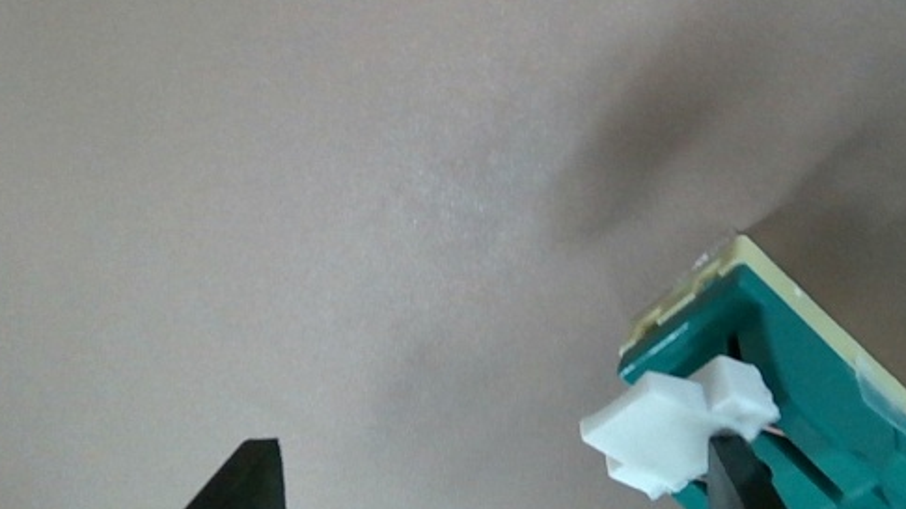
Question: What move in the plane perpendicular to the gripper's axis makes the tool tip face the lever head-on in m? Round it.
Answer: 0.04 to the right / 0.01 up

Question: The green block: lateral and vertical shift needed to align the TCP in m? Round it.
Answer: 0.08 to the right / 0.01 up

